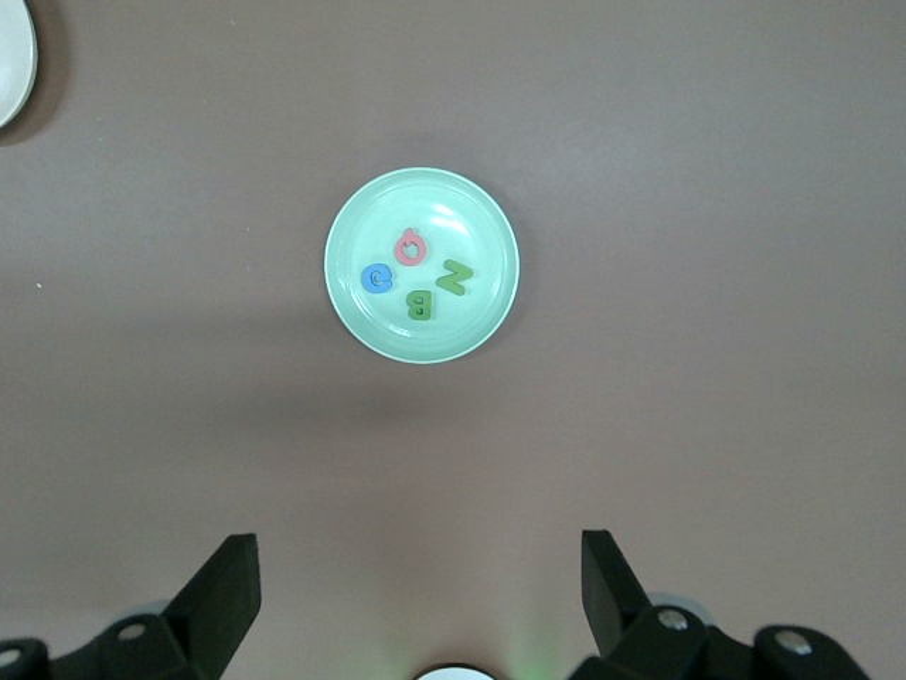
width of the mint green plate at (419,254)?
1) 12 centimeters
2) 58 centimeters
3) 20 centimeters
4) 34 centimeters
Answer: 3
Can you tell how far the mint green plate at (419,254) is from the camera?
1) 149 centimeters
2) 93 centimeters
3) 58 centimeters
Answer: 3
